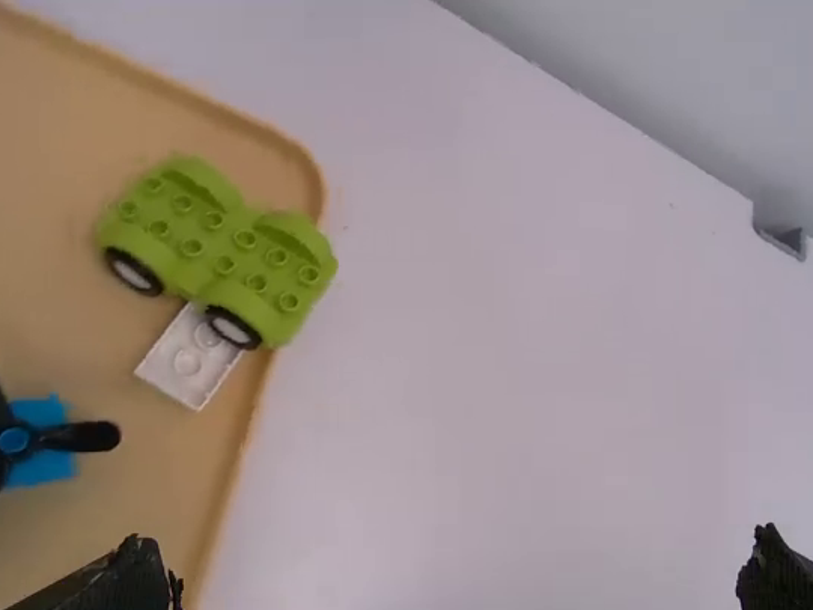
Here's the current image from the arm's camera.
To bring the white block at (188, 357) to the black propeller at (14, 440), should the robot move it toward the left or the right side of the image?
left

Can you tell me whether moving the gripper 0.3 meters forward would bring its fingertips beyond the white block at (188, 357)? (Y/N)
Y

